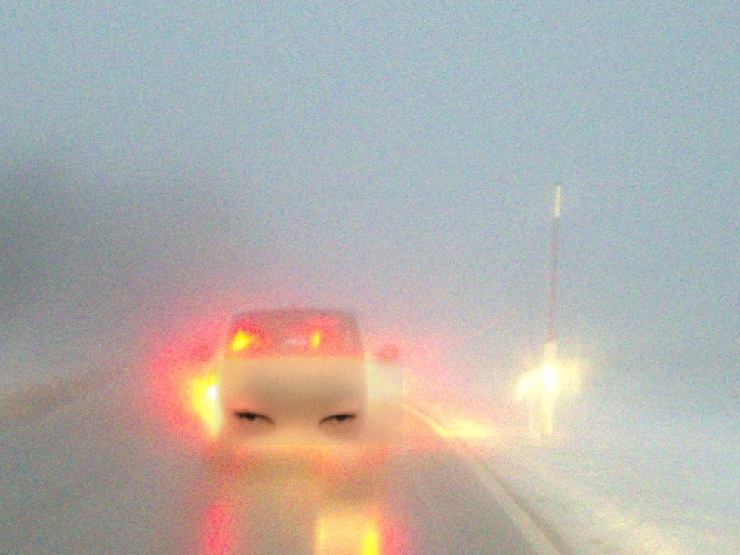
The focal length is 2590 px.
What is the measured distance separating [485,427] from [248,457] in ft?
24.0

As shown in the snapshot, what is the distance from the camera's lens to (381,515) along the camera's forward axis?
21.6 m

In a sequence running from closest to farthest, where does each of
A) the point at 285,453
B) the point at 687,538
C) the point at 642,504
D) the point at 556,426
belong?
the point at 687,538, the point at 642,504, the point at 285,453, the point at 556,426

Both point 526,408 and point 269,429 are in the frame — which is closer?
point 269,429

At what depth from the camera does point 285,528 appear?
21.6 meters

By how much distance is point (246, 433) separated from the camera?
21644mm

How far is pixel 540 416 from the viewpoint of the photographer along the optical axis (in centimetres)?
2561

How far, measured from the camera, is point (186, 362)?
21.7 meters

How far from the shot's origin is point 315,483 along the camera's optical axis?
21568mm

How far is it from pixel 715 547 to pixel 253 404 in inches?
313

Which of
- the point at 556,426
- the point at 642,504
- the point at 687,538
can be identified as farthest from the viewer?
the point at 556,426

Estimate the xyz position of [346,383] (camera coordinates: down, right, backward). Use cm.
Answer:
(89, -19, -2165)

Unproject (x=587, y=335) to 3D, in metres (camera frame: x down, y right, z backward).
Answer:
(0.57, 2.16, -25.59)

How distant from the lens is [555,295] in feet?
84.1

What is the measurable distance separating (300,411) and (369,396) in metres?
0.59

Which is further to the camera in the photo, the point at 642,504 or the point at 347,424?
the point at 347,424

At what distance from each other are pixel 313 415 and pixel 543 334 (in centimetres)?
465

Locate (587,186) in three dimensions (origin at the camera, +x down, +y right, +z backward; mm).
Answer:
(-893, 2167, -25738)

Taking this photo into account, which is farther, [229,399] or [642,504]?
[229,399]

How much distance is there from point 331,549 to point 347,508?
37 cm

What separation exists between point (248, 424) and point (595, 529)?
5932 mm

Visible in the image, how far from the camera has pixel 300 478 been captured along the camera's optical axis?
21527mm

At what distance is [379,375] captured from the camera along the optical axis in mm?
21709
